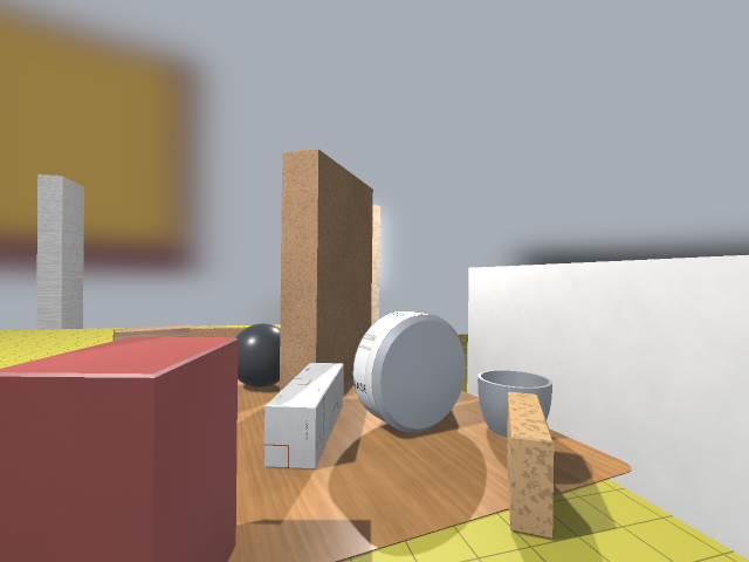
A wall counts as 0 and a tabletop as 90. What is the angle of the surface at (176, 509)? 0°
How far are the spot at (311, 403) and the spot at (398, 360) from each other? 2.6 inches
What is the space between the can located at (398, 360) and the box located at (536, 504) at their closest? 2.2 inches
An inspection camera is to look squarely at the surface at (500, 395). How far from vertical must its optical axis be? 88°
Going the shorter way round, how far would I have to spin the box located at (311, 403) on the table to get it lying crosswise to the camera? 87°
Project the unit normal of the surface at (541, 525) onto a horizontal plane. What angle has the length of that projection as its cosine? 0°
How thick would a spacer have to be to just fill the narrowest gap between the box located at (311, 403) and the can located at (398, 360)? 0.6 inches
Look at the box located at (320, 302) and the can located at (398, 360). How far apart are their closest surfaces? 2.6 inches
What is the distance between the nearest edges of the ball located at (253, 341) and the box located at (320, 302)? 0.2 inches
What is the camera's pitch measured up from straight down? 90°
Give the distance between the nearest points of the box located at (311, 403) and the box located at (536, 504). 4.1 inches
